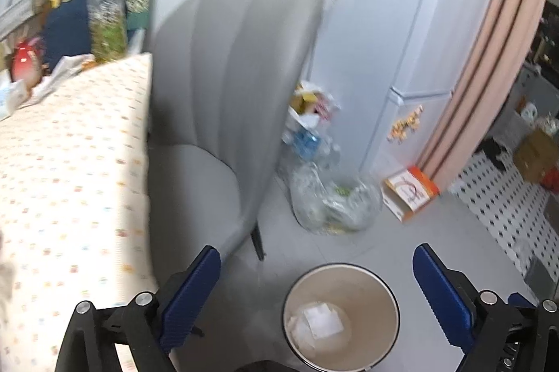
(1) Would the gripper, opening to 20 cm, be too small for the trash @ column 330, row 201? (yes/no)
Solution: yes
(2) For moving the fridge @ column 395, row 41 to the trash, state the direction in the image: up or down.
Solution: down
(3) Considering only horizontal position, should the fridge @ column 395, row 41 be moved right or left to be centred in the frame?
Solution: left
